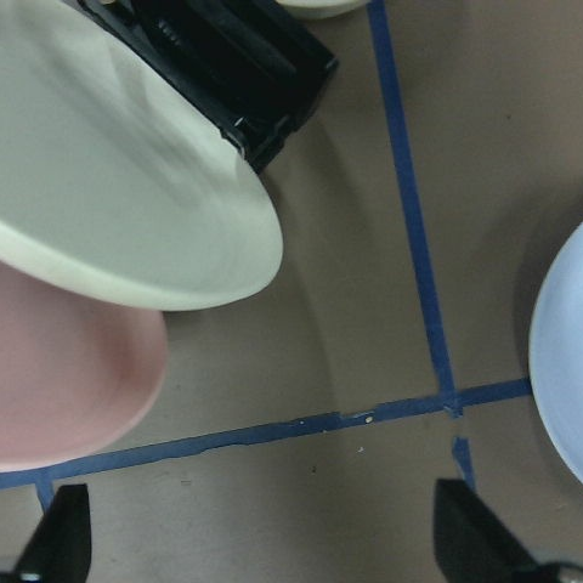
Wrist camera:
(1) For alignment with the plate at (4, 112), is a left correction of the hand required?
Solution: yep
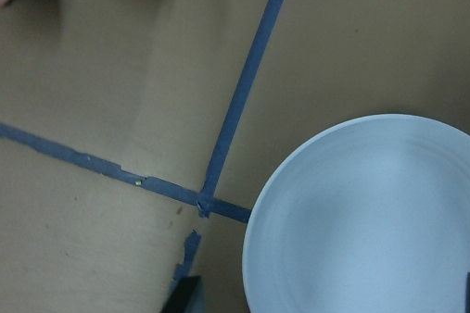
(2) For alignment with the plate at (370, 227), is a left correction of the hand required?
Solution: nope
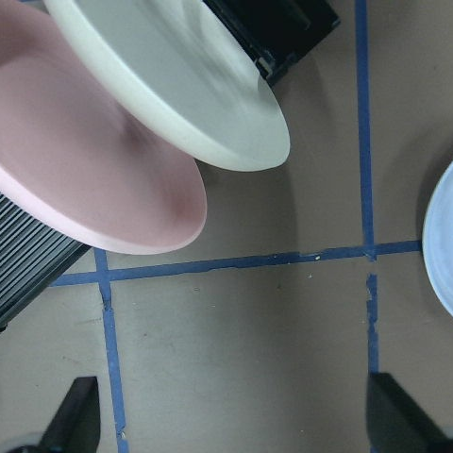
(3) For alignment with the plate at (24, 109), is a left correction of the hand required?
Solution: yep
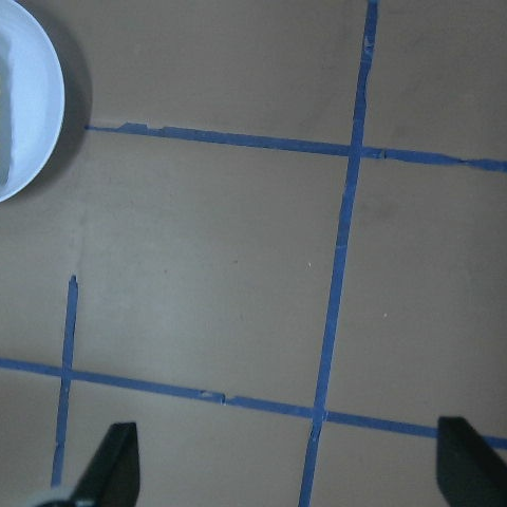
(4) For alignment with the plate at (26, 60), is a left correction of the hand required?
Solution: yep
